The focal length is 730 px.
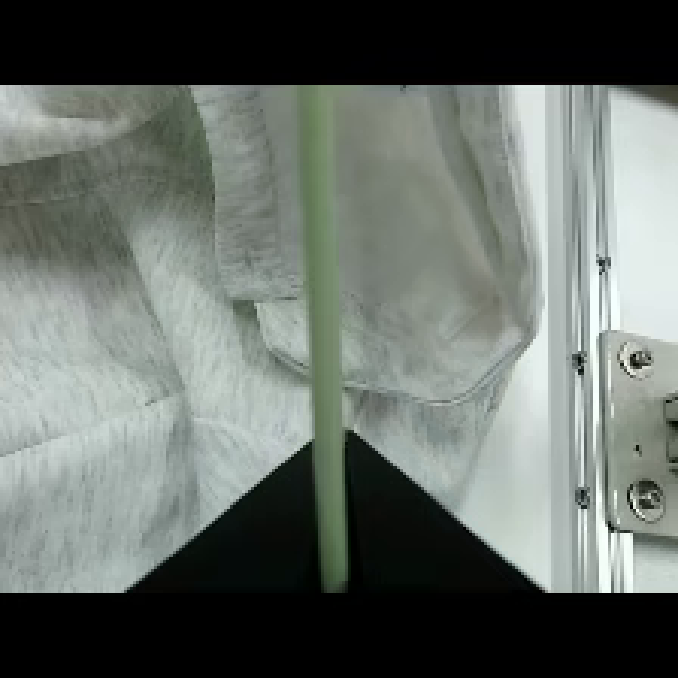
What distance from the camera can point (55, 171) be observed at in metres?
0.282

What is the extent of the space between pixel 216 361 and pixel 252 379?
0.014 m

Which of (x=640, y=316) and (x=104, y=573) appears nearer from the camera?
(x=104, y=573)

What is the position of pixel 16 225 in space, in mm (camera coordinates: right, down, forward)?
(-113, -47, 274)

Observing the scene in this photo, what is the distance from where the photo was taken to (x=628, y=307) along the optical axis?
1.215 ft

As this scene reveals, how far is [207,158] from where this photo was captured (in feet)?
0.967

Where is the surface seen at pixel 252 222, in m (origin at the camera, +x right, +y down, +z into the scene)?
(-0.023, -0.046, 0.260)

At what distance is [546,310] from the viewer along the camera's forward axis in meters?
0.358

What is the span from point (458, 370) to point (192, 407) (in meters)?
0.104

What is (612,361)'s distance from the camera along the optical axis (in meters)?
0.344

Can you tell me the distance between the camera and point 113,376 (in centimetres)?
25.9

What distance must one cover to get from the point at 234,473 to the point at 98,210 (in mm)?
122

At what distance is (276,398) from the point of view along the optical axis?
262 millimetres

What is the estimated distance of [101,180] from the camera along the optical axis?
0.942 feet

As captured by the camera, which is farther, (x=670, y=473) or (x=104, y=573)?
(x=670, y=473)

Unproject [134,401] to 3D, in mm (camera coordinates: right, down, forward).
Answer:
(-63, 18, 253)

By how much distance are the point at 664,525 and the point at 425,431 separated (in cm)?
12.5

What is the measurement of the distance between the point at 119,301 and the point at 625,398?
0.232 metres

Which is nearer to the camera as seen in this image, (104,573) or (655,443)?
(104,573)

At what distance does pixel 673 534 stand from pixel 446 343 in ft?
0.482

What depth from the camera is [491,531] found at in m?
0.312
